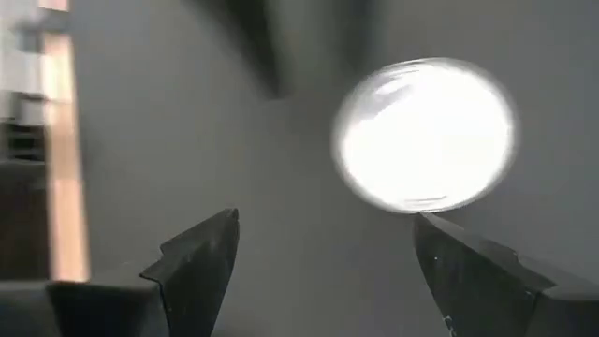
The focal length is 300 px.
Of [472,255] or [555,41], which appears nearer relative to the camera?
[472,255]

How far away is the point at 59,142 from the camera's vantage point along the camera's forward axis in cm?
30.7

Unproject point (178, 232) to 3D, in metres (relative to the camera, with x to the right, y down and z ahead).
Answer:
(-0.098, 0.050, 0.244)

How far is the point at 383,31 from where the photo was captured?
0.21 meters

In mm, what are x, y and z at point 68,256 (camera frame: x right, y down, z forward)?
(-216, 81, 280)

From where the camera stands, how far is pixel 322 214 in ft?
0.68

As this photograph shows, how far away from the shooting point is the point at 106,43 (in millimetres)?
304

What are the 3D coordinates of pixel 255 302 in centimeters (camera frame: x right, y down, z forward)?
(-3.2, 9.4, 21.4)

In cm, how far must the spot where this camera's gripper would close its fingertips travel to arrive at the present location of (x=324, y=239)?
10.0

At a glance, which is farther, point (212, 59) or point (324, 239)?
point (212, 59)

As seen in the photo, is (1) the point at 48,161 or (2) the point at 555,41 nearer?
(2) the point at 555,41

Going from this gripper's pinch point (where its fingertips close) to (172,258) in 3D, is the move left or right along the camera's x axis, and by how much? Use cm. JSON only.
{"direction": "left", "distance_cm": 3.9}

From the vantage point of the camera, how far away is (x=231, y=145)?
0.784 ft

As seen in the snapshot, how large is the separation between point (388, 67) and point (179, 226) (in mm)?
199

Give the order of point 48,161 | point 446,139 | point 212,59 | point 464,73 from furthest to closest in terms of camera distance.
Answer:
point 48,161, point 212,59, point 464,73, point 446,139

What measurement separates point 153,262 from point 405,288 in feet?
0.53

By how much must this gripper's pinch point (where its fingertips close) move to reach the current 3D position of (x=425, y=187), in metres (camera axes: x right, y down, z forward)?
(0.056, -0.009, 0.053)

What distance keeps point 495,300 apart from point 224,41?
0.841 feet

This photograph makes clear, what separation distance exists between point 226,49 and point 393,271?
21.3cm

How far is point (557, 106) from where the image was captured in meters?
0.17

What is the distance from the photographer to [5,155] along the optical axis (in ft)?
0.96

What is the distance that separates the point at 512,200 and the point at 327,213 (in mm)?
110

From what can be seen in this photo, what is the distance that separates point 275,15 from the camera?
0.24m

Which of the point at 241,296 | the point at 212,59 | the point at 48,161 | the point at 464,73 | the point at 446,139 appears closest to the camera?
the point at 446,139

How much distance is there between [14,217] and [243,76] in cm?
29.0

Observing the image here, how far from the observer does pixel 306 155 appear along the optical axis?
0.22 m

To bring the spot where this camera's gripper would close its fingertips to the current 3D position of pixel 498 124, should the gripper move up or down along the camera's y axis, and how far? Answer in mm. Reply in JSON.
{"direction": "up", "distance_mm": 45}
